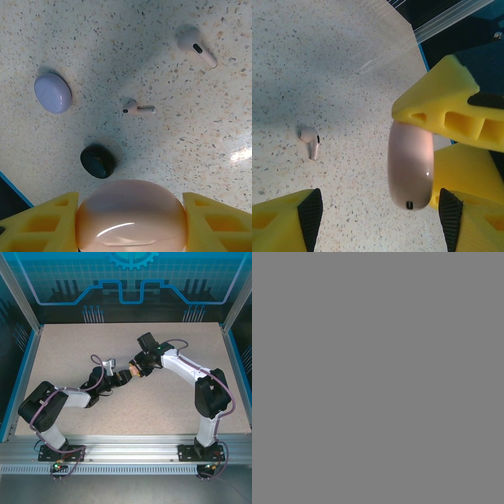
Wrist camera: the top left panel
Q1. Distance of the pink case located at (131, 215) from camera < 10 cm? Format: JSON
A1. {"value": true}

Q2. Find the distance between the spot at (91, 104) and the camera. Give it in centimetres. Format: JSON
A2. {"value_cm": 23.7}

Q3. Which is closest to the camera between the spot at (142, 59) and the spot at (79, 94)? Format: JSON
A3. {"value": "spot at (142, 59)"}

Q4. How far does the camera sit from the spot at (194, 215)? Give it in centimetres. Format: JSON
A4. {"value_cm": 7.2}

